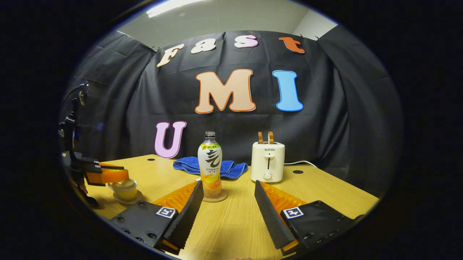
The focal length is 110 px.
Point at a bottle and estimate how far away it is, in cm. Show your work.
Location: (210, 162)
Endpoints: (199, 168), (221, 165)
Apparent size = √((221 - 199)² + (168 - 165)²) = 22 px
Actual size ≈ 5.4 cm
Distance from the camera = focal length × actual size / apparent size = 110 × 5.4 / 22 = 27.0 cm
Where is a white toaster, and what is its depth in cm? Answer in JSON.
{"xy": [267, 162], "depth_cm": 35.9}
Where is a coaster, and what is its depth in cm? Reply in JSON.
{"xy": [216, 197], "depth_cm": 27.5}
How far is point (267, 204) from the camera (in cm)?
8.5
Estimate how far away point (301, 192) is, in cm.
26.5
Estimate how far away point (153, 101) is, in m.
0.76
